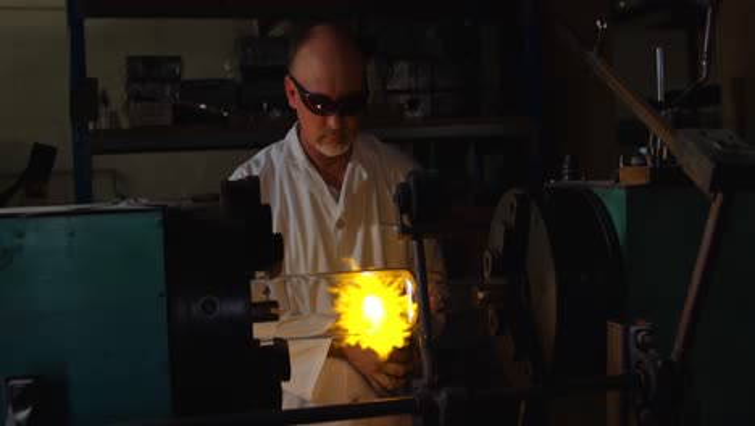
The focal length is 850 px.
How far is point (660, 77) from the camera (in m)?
1.08
